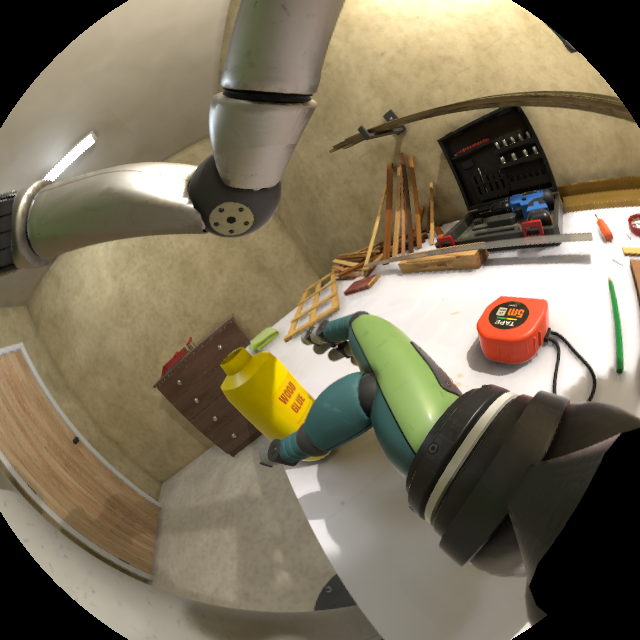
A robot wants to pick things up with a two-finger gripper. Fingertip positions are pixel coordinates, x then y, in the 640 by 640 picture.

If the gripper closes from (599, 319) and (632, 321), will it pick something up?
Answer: Yes

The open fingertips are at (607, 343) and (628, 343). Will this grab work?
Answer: Yes

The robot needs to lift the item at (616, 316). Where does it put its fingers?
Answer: [[605, 317], [626, 319]]

